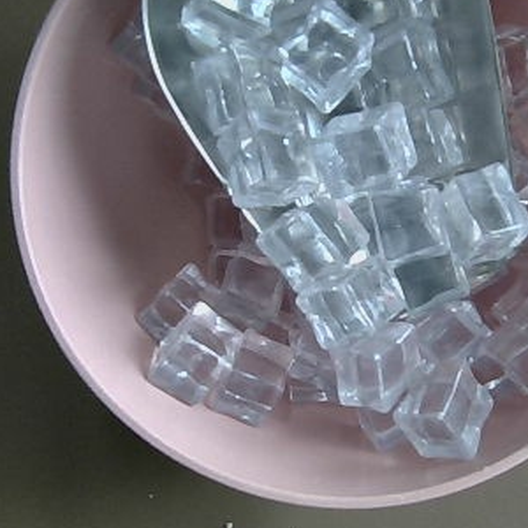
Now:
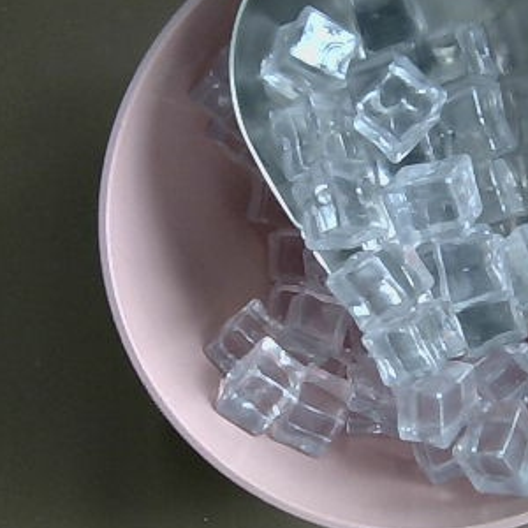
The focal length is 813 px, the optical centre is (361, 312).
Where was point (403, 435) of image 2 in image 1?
[344, 400]
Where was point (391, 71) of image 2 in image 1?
[317, 15]
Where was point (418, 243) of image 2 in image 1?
[351, 198]
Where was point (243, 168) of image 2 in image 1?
[173, 126]
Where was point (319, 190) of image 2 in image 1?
[245, 144]
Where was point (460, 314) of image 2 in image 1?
[397, 271]
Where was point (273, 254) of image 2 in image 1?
[210, 217]
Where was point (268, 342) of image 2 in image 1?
[201, 307]
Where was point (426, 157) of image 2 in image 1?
[358, 106]
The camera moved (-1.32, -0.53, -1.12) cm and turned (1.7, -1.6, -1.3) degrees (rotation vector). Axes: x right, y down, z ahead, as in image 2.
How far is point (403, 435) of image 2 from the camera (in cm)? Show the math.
In image 1: (344, 400)
Lens distortion: small
With the camera's turn undone = (344, 400) rotated by (-1.7, 1.6, 1.3) degrees = (364, 424)
Shift in x = 364 − 403 = -39 px
Pixels from centre = 364 − 361 = 3 px
Depth = (focal length × move right − pixels from centre × move ahead) ÷ shift = (813 × (-1.32) − 3 × (-1.12)) ÷ (-39) = (-1073.16 − (-3.36)) ÷ (-39) = -1069.8 ÷ (-39) = 27.4 cm
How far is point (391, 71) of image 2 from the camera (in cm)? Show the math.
In image 1: (317, 15)
Lens distortion: small
With the camera's turn undone = (317, 15) rotated by (-1.7, 1.6, 1.3) degrees = (346, 42)
Shift in x = 346 − 391 = -45 px
Pixels from centre = 346 − 361 = -15 px
Depth = (focal length × move right − pixels from centre × move ahead) ÷ shift = (813 × (-1.32) − (-15) × (-1.12)) ÷ (-45) = (-1073.16 − 16.8) ÷ (-45) = -1089.96 ÷ (-45) = 24.2 cm
